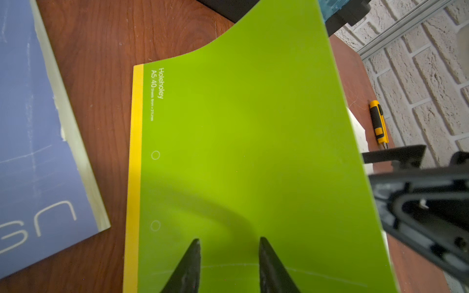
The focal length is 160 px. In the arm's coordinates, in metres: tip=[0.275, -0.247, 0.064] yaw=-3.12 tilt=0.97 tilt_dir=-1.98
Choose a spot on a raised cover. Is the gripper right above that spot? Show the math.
Raised cover: at (253, 127)
Going straight down, the gripper lands at: (216, 241)
Offset right in the image ~ 0.006 m
Offset up in the image ~ 0.065 m
Image right, in the arm's axes = (cos(yaw), sin(yaw)) = (cos(-3.12), sin(-3.12)) = (-1.000, -0.022)
Image up, in the arm's axes = (-sin(yaw), cos(yaw)) = (0.022, -1.000)
Move = offset right * image right + offset up * image up = 0.006 * (-1.000, -0.022) + 0.065 * (0.022, -1.000) = (-0.005, -0.065) m
Target = tip + move = (0.275, -0.247) + (-0.005, -0.065) = (0.270, -0.312) m
Length of the move = sqrt((-0.005)**2 + (-0.065)**2) = 0.065 m
Lined up (within 0.02 m)? 0.065 >= 0.02, so no
